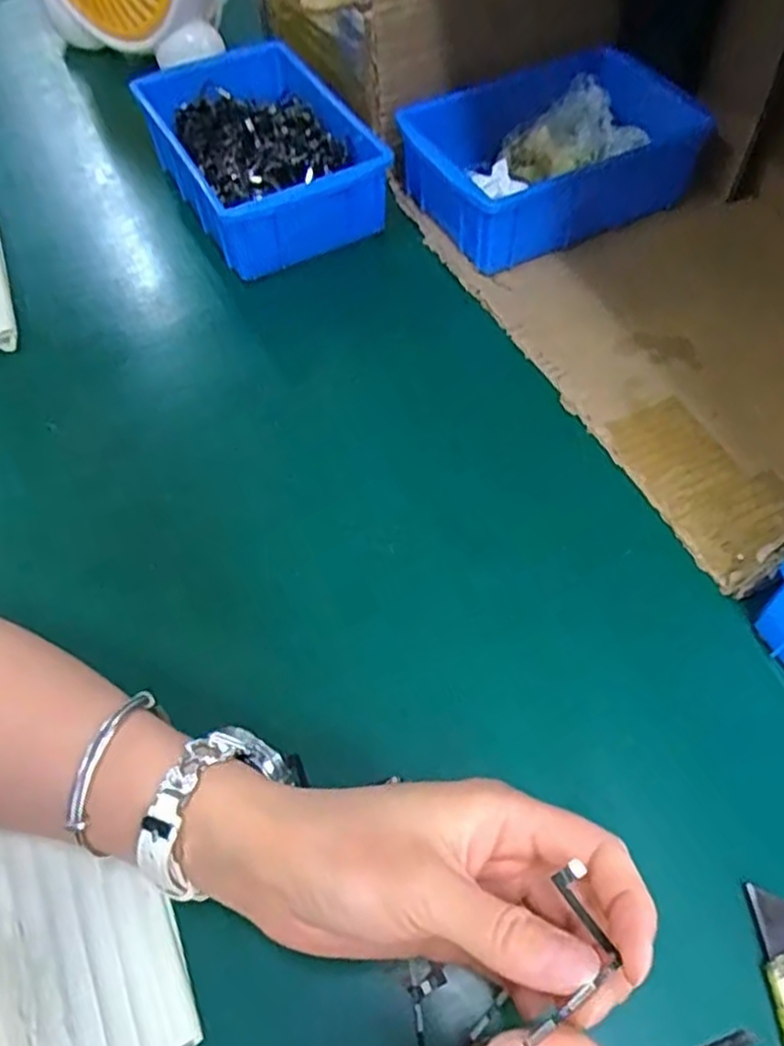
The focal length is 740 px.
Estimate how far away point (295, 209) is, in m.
0.537
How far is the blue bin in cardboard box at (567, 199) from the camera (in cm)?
55.6
